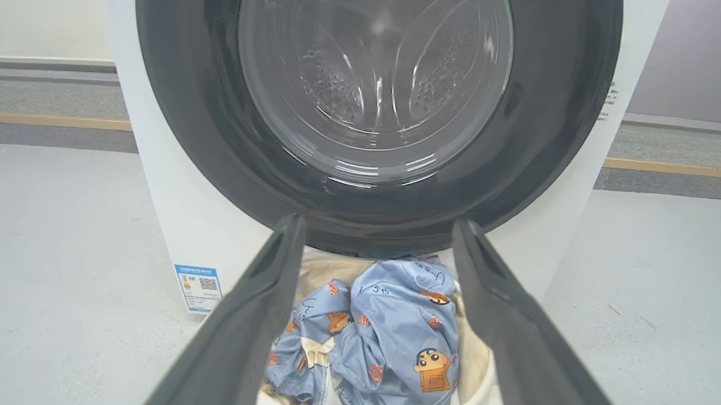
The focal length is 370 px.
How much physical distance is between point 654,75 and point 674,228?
597mm

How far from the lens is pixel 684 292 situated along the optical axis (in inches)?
30.64

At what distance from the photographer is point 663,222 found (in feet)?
3.35

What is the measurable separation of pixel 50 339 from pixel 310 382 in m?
0.49

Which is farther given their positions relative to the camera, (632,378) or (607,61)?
(632,378)

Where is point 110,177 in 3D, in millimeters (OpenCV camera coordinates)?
(-684, -69, 1064)

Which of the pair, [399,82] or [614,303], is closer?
[399,82]

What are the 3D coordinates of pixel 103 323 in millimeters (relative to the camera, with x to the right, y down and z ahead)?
(-432, 204, 660)

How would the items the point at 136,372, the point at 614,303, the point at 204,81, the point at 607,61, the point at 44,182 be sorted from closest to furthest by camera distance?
the point at 607,61 → the point at 204,81 → the point at 136,372 → the point at 614,303 → the point at 44,182

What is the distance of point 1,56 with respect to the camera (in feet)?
4.21

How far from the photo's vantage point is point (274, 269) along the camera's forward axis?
0.299 ft

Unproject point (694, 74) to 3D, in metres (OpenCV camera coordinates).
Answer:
(1.181, -0.454, 1.190)

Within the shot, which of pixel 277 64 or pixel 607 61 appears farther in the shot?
pixel 277 64

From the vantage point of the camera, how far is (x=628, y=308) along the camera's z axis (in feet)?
2.42

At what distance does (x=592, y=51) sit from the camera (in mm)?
335

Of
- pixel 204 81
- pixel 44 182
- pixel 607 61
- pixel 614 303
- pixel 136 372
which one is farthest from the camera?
pixel 44 182

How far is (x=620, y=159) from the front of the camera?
111.2 centimetres

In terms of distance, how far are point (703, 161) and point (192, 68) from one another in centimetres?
149.5

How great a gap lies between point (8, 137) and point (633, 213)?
1887 millimetres

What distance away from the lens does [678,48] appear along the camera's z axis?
45.63 inches

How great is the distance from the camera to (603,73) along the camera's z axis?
1.125 ft

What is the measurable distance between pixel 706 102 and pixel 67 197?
2.04 meters

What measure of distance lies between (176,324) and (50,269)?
318 millimetres
